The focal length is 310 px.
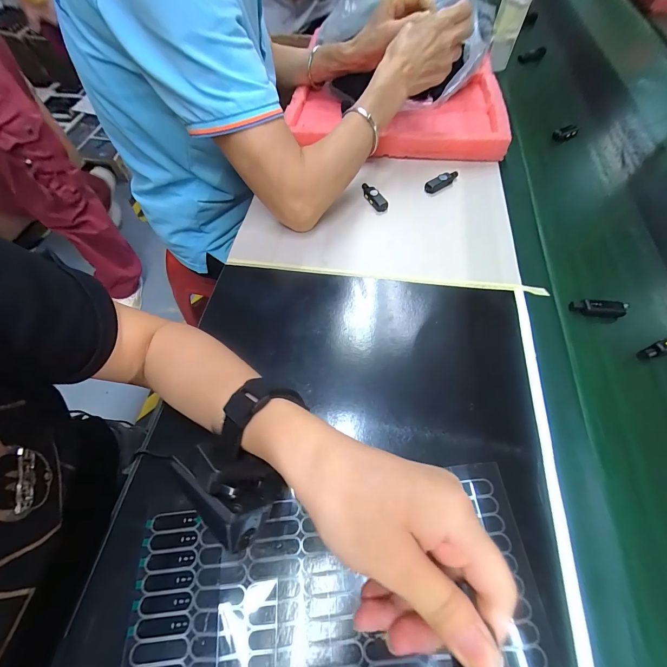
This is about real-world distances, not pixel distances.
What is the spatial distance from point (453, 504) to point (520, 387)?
217 mm

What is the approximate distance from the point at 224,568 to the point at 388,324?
266 mm

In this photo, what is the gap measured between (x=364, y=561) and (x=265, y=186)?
0.376 m

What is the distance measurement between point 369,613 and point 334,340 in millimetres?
236

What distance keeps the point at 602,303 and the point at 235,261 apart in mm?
440

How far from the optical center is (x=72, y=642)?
0.734 ft

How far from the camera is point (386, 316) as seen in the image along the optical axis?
354 mm

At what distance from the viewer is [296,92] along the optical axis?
0.572 meters

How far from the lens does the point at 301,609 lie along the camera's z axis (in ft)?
0.752

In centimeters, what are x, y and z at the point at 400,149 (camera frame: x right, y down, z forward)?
(10.7, -29.4, 49.6)

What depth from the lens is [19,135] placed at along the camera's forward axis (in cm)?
78.7

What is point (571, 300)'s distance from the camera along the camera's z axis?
365 mm

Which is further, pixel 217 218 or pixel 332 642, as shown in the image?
pixel 217 218

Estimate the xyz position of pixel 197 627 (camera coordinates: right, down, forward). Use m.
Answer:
(-0.099, 0.213, 0.226)

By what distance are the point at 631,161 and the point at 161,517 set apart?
3.897 feet

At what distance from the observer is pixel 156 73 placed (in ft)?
1.018

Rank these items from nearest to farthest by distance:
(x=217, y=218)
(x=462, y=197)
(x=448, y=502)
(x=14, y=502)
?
(x=448, y=502)
(x=14, y=502)
(x=462, y=197)
(x=217, y=218)

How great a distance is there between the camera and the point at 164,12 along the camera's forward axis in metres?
0.272

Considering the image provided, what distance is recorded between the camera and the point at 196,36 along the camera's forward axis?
11.09 inches

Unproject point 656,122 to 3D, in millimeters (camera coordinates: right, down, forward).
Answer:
(726, -475, 699)

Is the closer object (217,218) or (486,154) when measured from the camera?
(486,154)

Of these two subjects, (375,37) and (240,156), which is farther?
(375,37)

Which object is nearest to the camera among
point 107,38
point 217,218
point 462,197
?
point 107,38
